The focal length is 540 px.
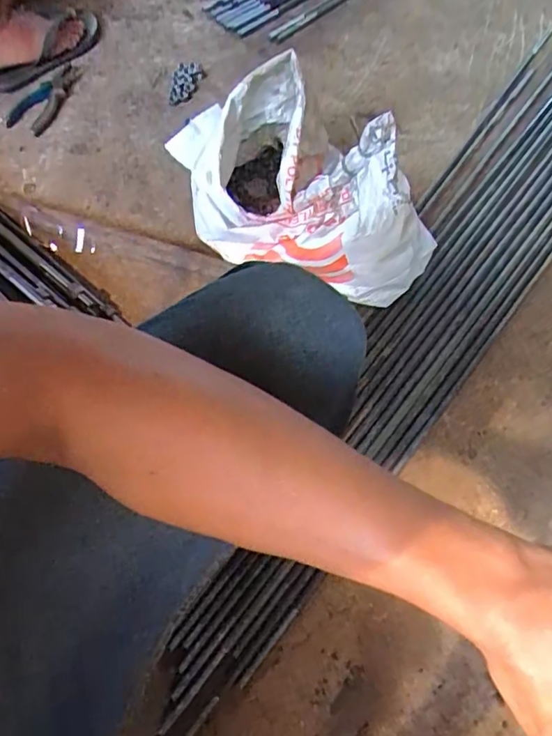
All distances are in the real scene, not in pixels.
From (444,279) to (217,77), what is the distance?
0.57 metres

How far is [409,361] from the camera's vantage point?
0.75 meters

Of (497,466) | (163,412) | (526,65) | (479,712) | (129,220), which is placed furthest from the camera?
(526,65)

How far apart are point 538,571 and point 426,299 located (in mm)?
576

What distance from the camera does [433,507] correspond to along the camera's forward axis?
0.879 feet

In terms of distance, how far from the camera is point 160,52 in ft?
3.32

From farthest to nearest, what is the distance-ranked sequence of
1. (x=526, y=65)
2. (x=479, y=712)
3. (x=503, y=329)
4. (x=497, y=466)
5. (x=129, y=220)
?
(x=526, y=65) → (x=129, y=220) → (x=503, y=329) → (x=497, y=466) → (x=479, y=712)

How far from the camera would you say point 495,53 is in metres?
1.04

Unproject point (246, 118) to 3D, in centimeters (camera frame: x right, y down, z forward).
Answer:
(-3.9, -33.0, 71.8)

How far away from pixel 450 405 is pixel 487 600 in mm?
506

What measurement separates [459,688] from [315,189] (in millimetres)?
612

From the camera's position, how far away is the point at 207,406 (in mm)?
250

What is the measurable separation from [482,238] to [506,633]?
71.2 centimetres

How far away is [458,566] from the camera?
25.1cm

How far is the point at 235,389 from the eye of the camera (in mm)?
259

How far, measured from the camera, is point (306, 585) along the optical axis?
631 millimetres

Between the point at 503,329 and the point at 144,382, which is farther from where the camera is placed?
the point at 503,329

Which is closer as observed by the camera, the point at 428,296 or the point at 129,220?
the point at 428,296

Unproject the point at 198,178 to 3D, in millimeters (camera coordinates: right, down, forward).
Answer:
(-109, -266, 764)

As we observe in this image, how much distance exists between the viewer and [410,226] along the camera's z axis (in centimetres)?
68.0

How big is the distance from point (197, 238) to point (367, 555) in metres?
0.66

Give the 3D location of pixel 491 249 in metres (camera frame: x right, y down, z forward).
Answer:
(0.333, -0.184, 0.840)

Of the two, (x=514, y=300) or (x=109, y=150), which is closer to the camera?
(x=514, y=300)
